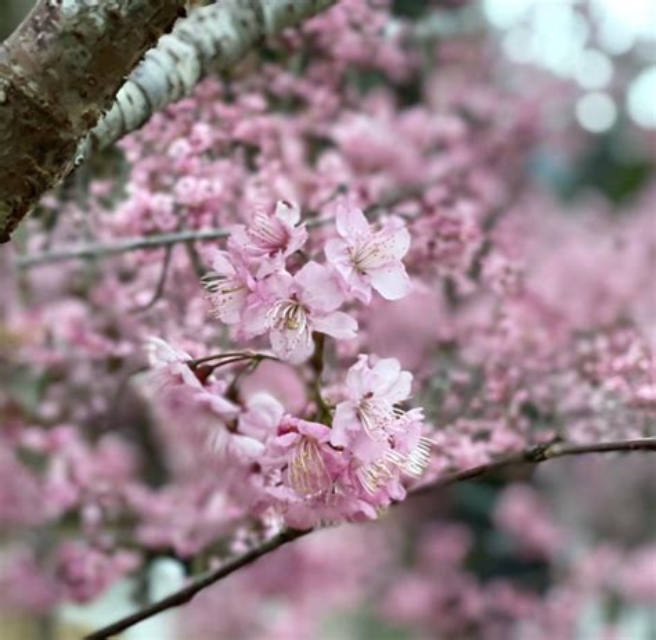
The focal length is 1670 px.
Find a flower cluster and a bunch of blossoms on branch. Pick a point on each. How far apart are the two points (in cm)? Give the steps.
Flower cluster: at (312, 284), depth ≈ 49.3 cm
Bunch of blossoms on branch: at (295, 330), depth ≈ 49.4 cm
Difference in the image plane ≈ 1.4 cm
Depth difference = 49.4 - 49.3 = 0.1 cm
Distance = sqrt(difference in the image plane^2 + depth difference^2) = sqrt(1.4^2 + 0.1^2) = 1.4 cm
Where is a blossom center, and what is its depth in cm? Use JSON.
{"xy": [309, 470], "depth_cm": 50.5}
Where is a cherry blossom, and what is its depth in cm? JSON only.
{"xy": [368, 255], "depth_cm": 50.1}
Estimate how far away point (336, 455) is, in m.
0.500
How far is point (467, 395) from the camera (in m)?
0.727
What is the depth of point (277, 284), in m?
0.495
